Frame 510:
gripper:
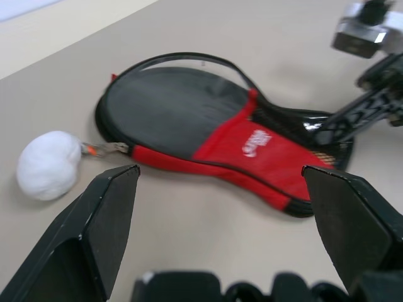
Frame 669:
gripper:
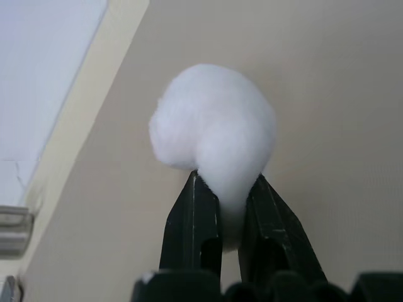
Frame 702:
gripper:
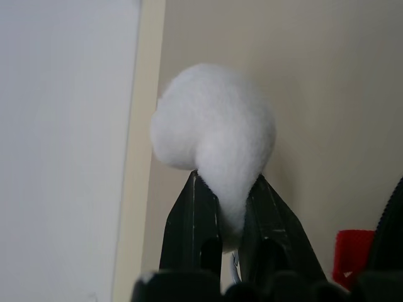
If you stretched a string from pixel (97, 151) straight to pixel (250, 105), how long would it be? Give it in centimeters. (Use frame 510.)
My estimate is 17 cm.
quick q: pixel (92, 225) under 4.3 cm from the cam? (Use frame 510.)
No
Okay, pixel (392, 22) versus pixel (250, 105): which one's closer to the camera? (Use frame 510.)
Pixel (392, 22) is nearer.
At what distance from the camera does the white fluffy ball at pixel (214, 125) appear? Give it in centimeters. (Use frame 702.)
Depth: 7 cm.
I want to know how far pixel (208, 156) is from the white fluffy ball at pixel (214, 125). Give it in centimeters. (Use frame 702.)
Straight line: 1 cm.
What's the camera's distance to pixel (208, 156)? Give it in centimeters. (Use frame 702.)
Roughly 7 cm from the viewpoint.
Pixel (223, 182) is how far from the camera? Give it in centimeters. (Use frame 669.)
Approximately 7 cm.
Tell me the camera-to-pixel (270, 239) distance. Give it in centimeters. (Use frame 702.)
That's 6 cm.
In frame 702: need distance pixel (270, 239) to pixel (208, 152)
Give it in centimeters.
Around 3 cm, point to point.
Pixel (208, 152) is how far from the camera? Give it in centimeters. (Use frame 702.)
I'd say 7 cm.
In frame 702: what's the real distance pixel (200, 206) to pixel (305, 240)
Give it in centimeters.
It's about 3 cm.
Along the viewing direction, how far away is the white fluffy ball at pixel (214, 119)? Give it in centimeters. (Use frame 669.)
I'd say 7 cm.
